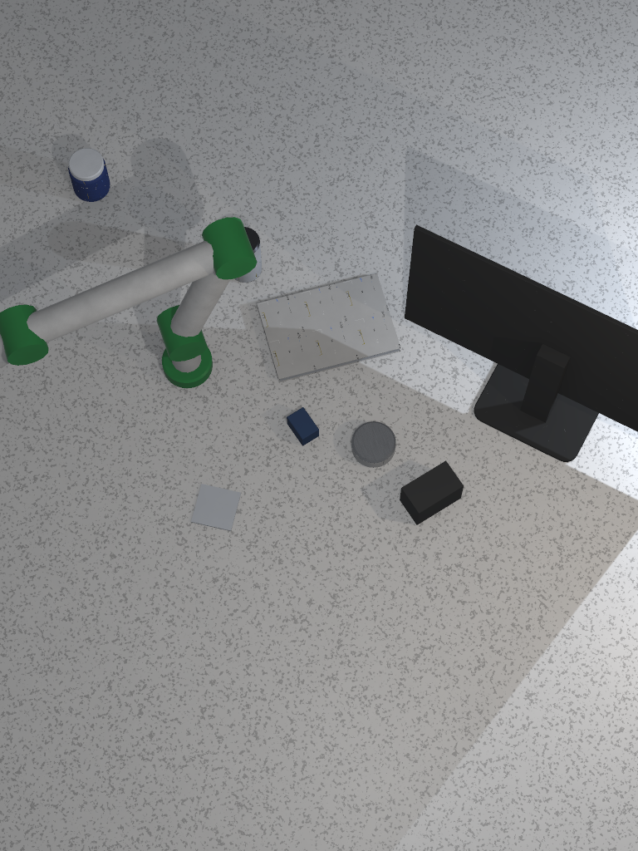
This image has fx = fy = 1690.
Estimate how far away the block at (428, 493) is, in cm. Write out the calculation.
True size ≈ 11.5 cm
Endpoints: (405, 508), (457, 476)
Size in pixels = √((457 − 405)² + (508 − 476)²) = 61 px
Distance from the camera = focal length × true size / size in pixels = 1690 × 11.5 / 61 = 318.6 cm
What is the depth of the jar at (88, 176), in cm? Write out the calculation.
True size ≈ 11.1 cm
Endpoints: (82, 149), (95, 201)
Size in pixels = √((95 − 82)² + (201 − 149)²) = 54 px
Distance from the camera = focal length × true size / size in pixels = 1690 × 11.1 / 54 = 347.4 cm
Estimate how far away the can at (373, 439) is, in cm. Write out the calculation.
True size ≈ 9.0 cm
Endpoints: (373, 421), (373, 467)
Size in pixels = 467 − 421 = 46 px
Distance from the camera = focal length × true size / size in pixels = 1690 × 9.0 / 46 = 330.7 cm
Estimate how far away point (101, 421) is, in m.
3.29
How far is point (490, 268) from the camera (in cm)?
289.1
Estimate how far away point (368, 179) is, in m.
3.48
